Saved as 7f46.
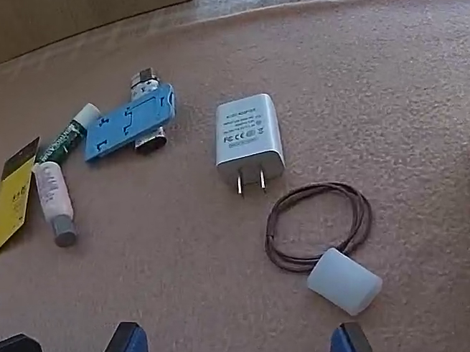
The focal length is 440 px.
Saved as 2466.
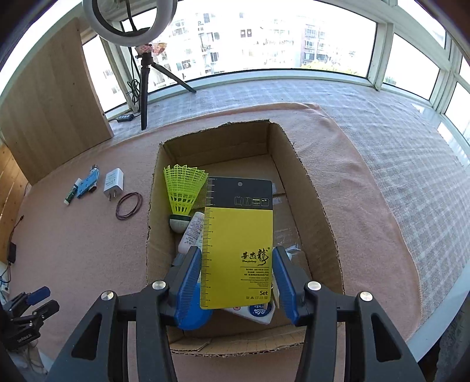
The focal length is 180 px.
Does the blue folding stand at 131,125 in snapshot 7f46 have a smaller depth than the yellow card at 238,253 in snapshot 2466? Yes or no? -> No
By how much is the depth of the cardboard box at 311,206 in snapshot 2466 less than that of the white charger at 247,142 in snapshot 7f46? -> 2.4 inches
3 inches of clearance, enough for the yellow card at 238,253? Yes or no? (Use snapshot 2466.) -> Yes
